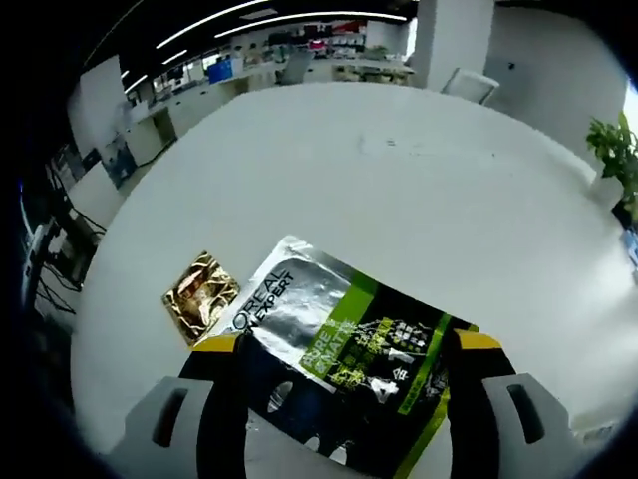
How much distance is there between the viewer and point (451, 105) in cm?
48.2

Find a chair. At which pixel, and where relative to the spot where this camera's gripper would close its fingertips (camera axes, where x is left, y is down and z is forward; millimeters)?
[471,85], offset (-598, -775, 484)

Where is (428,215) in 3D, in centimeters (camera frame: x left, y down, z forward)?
(-8.3, -2.8, 18.5)

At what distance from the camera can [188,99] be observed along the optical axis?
144.7 cm

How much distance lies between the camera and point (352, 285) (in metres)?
0.143

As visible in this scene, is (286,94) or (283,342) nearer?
(283,342)

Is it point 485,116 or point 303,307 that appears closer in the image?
point 303,307

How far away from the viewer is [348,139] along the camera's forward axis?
0.279 m

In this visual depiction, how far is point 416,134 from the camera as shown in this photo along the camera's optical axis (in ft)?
0.981

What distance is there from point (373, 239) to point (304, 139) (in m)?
0.207

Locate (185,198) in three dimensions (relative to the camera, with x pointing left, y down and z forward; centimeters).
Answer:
(20.0, -6.1, 21.5)

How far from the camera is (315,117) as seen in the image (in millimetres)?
344

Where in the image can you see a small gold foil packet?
(199, 294)

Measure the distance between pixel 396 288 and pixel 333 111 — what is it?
1.243ft

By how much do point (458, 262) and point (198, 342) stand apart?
0.689 feet

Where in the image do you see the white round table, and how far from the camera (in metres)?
(399, 189), 0.208 metres

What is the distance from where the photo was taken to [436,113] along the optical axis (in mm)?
397

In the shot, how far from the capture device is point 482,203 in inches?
7.79

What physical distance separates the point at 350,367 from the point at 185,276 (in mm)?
154
